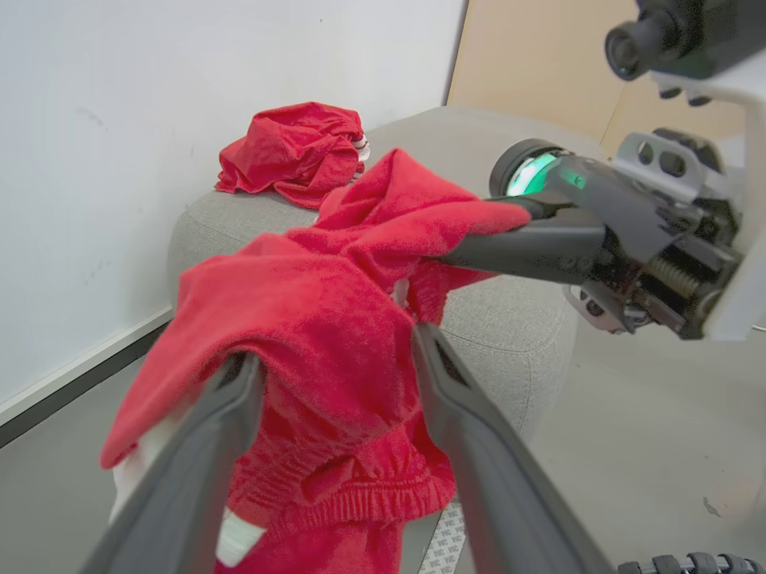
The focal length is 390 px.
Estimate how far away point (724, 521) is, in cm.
57.5
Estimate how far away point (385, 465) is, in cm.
13.7
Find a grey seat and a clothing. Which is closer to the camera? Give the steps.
Grey seat: at (509, 316), depth ≈ 41.0 cm
Clothing: at (300, 154), depth ≈ 50.6 cm
Compare the depths: 41.0 < 50.6
Closer: grey seat
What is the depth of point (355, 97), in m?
1.054
